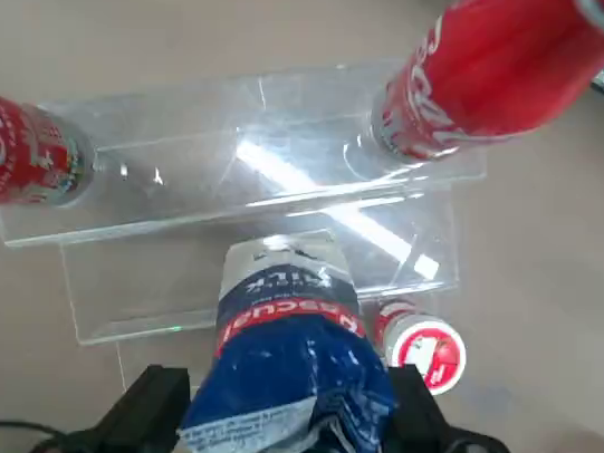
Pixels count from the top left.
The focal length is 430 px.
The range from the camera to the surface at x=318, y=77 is 9.8 in.
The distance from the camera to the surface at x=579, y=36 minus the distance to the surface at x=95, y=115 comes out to -5.8 in.
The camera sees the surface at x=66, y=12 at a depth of 15.1 in.
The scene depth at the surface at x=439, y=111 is 5.9 in.
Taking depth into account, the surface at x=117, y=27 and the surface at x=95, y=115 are 7.3 in apart.
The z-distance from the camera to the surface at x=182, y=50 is 15.3 in.
